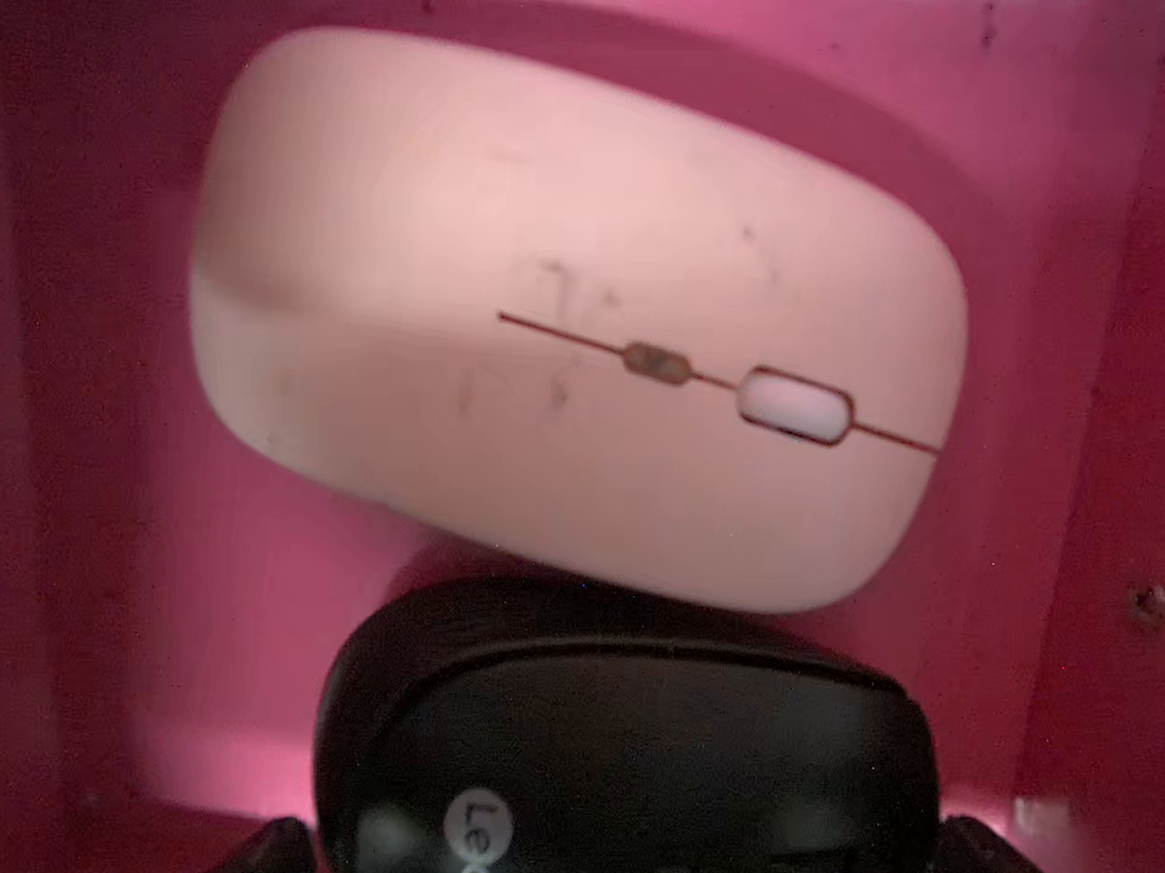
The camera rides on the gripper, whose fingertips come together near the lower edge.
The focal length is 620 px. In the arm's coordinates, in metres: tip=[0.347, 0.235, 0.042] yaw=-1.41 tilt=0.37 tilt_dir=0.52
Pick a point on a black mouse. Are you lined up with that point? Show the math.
Black mouse: pixel (627, 794)
Spot straight below the gripper: (619, 847)
Offset right in the picture ~ 0.002 m
Offset up in the picture ~ 0.015 m
Picture right, in the arm's axes = (cos(yaw), sin(yaw)) = (cos(-1.41), sin(-1.41)) = (0.160, -0.987)
Picture up, in the arm's axes = (-sin(yaw), cos(yaw)) = (0.987, 0.160)
Move = offset right * picture right + offset up * picture up = 0.002 * (0.160, -0.987) + 0.015 * (0.987, 0.160) = (0.015, 0.000) m
Target = tip + move = (0.347, 0.235) + (0.015, 0.000) = (0.362, 0.235) m
Distance to move = sqrt(0.015**2 + 0.000**2) = 0.015 m
Lined up (within 0.02 m)? 0.015 < 0.02, so yes
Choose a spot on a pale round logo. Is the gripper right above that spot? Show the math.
Pale round logo: pixel (480, 820)
Spot straight below the gripper: (619, 847)
Offset right in the picture ~ -0.017 m
Offset up in the picture ~ 0.012 m
Picture right, in the arm's axes = (cos(yaw), sin(yaw)) = (cos(-1.41), sin(-1.41)) = (0.160, -0.987)
Picture up, in the arm's axes = (-sin(yaw), cos(yaw)) = (0.987, 0.160)
Move = offset right * picture right + offset up * picture up = -0.017 * (0.160, -0.987) + 0.012 * (0.987, 0.160) = (0.009, 0.019) m
Target = tip + move = (0.347, 0.235) + (0.009, 0.019) = (0.356, 0.254) m
Distance to move = sqrt(0.009**2 + 0.019**2) = 0.021 m
Lined up (within 0.02 m)? 0.021 >= 0.02, so no
